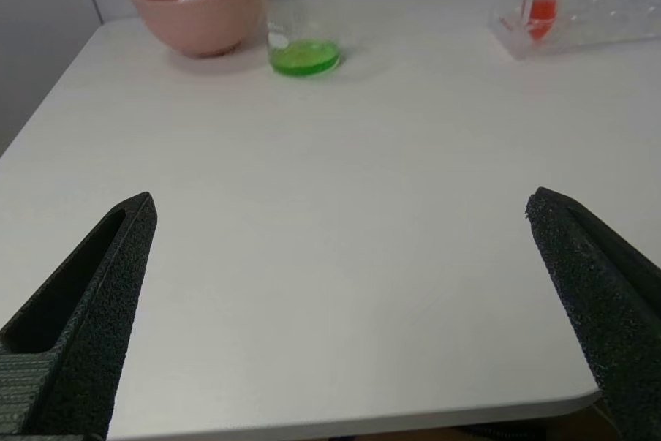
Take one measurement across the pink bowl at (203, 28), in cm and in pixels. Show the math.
Physical span ≈ 13.1 cm
Edge pixels: (139, 14), (263, 4)
Apparent span = √((263 - 139)² + (14 - 4)²) = 124 px
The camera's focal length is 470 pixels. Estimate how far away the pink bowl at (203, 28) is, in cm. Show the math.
Distance = focal length × physical span / apparent span = 470 × 13.1 / 124 = 49.7 cm
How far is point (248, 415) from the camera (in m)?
0.23
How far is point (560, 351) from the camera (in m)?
0.24
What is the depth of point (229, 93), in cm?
46.7
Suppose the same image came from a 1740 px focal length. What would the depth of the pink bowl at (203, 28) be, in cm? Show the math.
Distance = focal length × physical span / apparent span = 1740 × 13.1 / 124 = 183.8 cm
